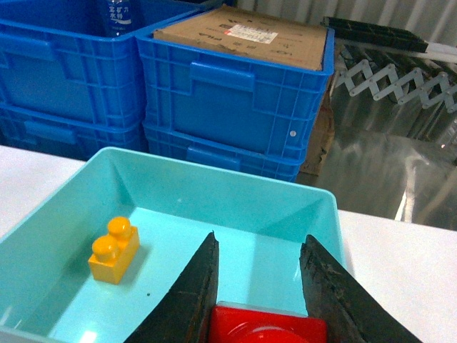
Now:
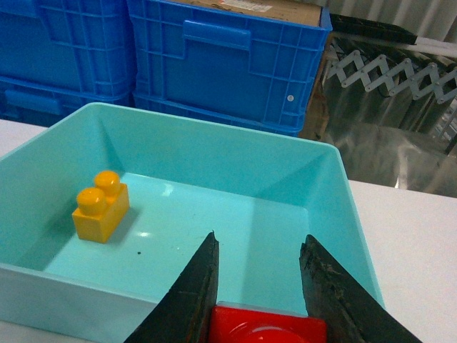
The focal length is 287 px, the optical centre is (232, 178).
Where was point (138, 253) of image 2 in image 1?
[148, 294]
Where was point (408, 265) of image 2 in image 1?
[400, 305]
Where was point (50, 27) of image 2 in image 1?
[66, 67]
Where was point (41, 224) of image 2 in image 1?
[61, 266]
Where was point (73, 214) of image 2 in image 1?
[89, 261]
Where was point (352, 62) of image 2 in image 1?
[360, 71]
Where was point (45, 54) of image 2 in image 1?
[61, 90]
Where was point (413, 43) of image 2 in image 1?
[424, 51]
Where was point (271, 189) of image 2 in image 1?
[272, 227]
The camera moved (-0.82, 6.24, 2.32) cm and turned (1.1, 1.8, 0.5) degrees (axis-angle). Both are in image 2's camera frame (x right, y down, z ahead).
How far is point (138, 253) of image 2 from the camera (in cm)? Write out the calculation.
In image 1: (148, 294)
Lens distortion: small
Corrected for the turn = (148, 294) rotated by (-1.1, -1.8, -0.5) degrees = (138, 302)
Shift in y = 302 - 253 = 49 px
Pixels from centre = 302 - 178 = 124 px
Depth = (focal length * move down - pixels from centre * move ahead) / shift = (287 * 6.24 - 124 * 2.32) / 49 = (1790.88 - 287.68) / 49 = 1503.2 / 49 = 30.7 cm
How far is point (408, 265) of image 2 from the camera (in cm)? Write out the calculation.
In image 1: (400, 305)
Lens distortion: small
Corrected for the turn = (400, 305) rotated by (-1.1, -1.8, -0.5) degrees = (391, 308)
Shift in y = 308 - 265 = 43 px
Pixels from centre = 308 - 178 = 130 px
Depth = (focal length * move down - pixels from centre * move ahead) / shift = (287 * 6.24 - 130 * 2.32) / 43 = (1790.88 - 301.6) / 43 = 1489.28 / 43 = 34.6 cm
